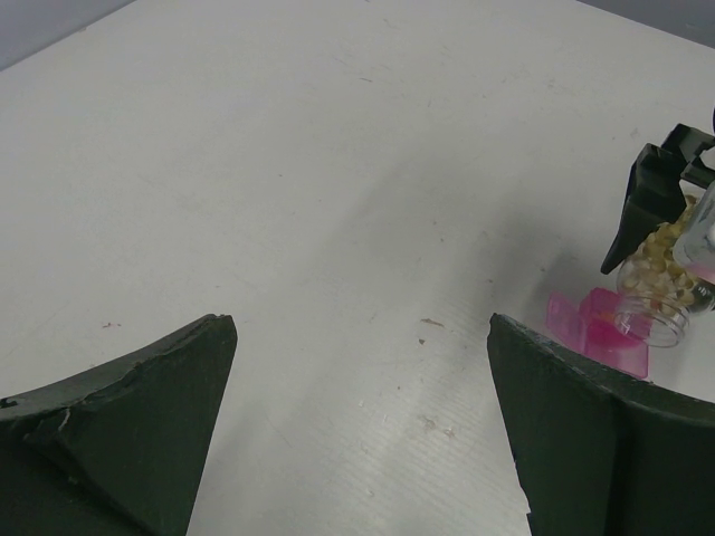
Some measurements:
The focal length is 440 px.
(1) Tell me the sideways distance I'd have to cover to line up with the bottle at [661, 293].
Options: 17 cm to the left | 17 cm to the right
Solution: 17 cm to the right
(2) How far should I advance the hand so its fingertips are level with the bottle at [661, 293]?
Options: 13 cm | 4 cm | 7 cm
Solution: 7 cm
